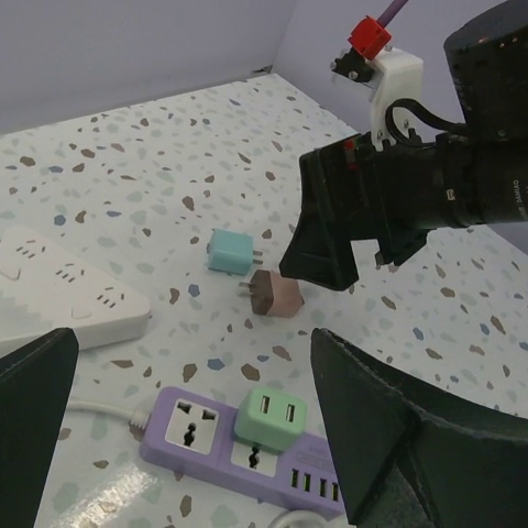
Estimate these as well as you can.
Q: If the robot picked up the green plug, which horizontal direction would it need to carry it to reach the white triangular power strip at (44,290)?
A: left
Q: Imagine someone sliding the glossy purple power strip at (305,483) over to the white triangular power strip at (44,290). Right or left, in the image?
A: left
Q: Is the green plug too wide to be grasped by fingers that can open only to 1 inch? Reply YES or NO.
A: YES
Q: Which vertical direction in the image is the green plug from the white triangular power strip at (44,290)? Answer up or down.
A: down
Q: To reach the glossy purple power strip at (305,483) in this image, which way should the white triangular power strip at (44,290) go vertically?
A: down
